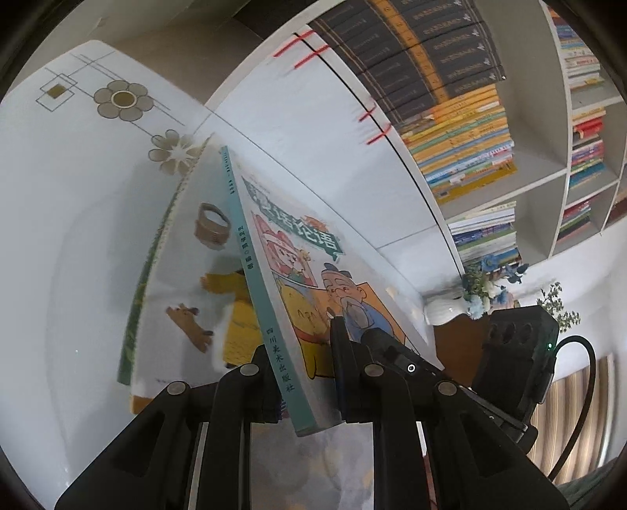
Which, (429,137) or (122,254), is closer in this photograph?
(122,254)

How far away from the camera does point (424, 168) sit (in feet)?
1.39

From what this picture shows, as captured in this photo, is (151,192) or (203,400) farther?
(151,192)

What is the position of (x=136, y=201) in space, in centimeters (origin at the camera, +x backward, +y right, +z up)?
(-17.5, -16.1, 5.6)

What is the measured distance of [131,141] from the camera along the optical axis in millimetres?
178

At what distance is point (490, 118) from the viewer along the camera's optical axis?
0.29 m

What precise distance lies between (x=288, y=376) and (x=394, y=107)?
0.37 meters

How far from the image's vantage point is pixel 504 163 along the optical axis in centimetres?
37.4

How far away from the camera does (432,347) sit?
764mm

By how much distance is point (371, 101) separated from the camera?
0.913ft

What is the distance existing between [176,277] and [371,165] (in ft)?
1.16

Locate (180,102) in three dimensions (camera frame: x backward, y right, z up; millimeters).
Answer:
(-243, -181, 219)

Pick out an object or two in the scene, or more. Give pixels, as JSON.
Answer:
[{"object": "comic book", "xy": [298, 251]}]

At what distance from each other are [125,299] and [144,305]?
65mm

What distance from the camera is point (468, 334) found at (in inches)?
29.52

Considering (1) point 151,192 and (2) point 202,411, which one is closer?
(2) point 202,411

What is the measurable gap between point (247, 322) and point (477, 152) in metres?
0.51

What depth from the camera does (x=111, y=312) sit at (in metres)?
0.13
